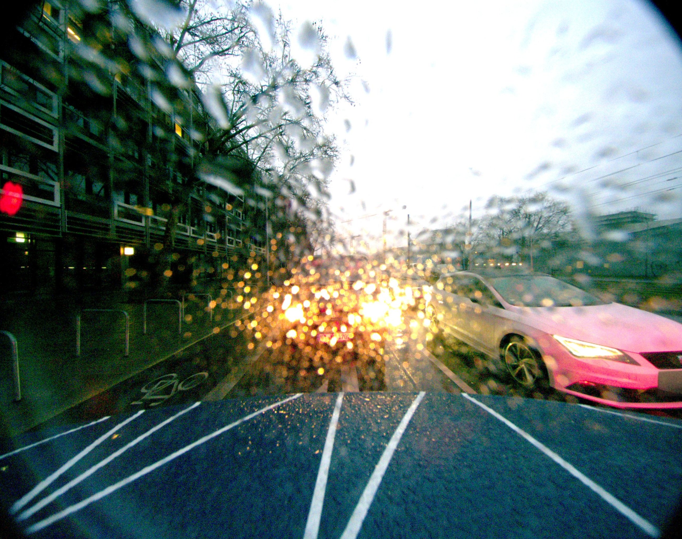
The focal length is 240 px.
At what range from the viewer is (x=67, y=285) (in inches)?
645

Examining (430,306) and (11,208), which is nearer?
(430,306)

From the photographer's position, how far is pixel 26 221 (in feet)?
32.4

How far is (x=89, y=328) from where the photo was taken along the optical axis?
6.89 m

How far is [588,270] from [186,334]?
56.4 m

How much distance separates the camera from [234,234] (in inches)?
1316

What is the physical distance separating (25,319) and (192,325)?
5.90m

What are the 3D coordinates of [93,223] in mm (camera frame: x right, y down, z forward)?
(-13066, -2564, 12579)

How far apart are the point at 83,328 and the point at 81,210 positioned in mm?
10316

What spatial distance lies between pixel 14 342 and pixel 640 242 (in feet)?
183

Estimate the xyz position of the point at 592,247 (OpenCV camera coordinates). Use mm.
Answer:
(41098, -3995, 39306)

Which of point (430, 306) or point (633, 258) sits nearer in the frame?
point (430, 306)

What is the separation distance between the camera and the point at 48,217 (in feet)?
36.1

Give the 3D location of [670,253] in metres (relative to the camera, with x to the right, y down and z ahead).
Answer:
(40.80, -2.29, 29.83)

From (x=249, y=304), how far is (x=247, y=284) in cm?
1251

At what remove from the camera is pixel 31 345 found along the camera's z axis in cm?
539

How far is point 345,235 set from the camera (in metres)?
63.2

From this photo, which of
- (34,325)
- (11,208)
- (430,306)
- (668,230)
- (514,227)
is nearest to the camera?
(430,306)

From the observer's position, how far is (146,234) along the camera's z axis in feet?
52.6

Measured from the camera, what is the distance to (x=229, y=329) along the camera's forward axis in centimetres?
720

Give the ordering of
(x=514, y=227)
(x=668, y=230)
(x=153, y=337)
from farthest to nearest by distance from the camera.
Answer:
(x=514, y=227)
(x=668, y=230)
(x=153, y=337)

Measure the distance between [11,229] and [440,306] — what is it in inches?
670

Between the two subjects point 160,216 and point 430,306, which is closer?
point 430,306
